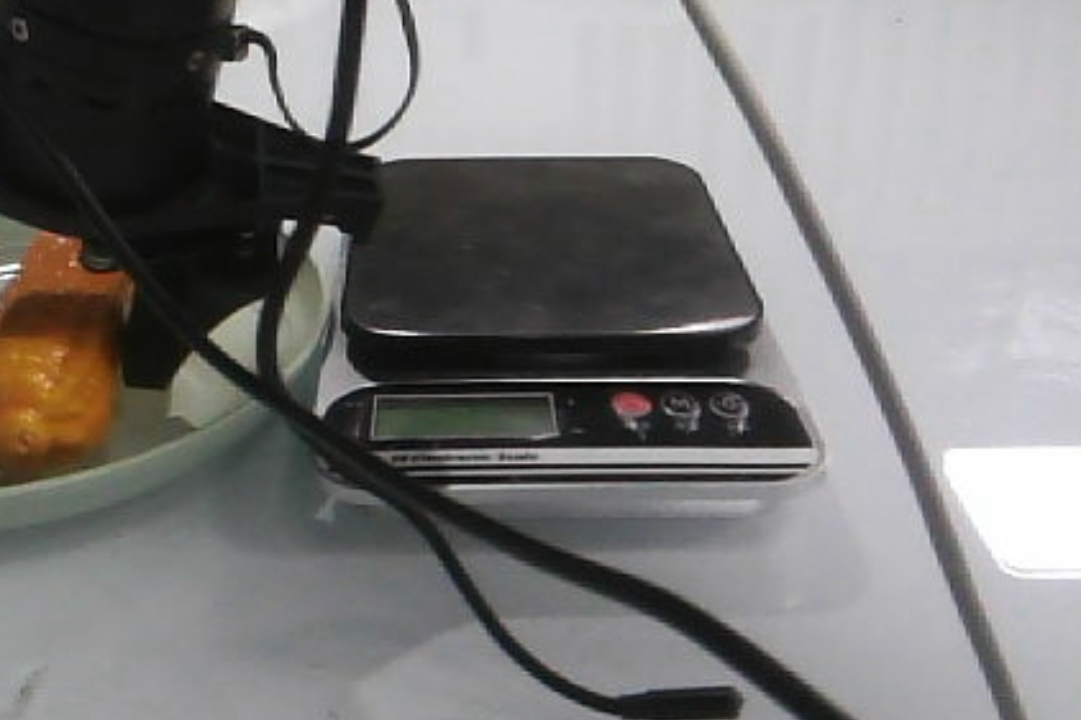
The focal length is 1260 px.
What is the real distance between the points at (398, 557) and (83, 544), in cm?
9.1
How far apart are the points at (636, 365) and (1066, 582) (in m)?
0.132
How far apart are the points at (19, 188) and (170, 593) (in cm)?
11.9
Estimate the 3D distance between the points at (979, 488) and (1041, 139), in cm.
32.4
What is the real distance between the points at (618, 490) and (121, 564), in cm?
14.1
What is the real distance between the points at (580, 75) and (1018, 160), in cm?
24.9
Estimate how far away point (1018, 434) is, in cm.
41.0
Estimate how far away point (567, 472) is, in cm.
35.1
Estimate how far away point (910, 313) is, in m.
0.484
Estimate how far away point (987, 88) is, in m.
0.729
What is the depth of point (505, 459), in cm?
35.5
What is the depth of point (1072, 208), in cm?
57.2
